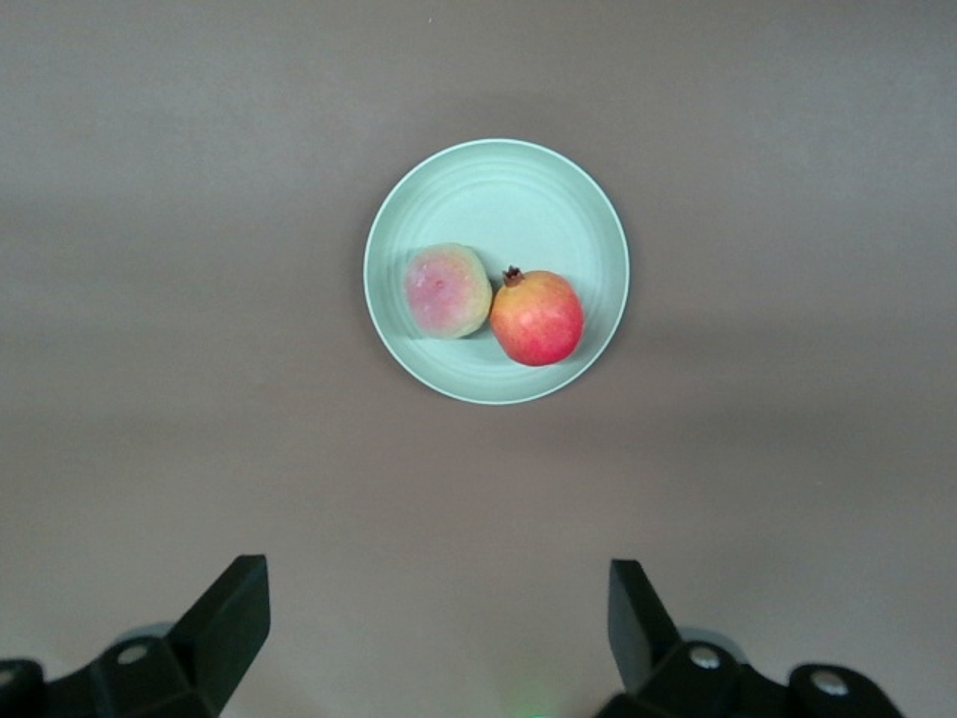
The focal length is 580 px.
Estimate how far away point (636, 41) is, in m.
0.46
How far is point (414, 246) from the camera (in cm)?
50.7
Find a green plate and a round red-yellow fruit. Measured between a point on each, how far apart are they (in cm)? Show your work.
Green plate: at (503, 198), depth ≈ 49.6 cm
Round red-yellow fruit: at (536, 317), depth ≈ 45.1 cm
Difference across the image ≈ 10.9 cm
Depth difference = 49.6 - 45.1 = 4.5 cm
Distance = sqrt(difference across the image^2 + depth difference^2) = sqrt(10.9^2 + 4.5^2) = 11.8 cm
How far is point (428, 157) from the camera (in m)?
0.49
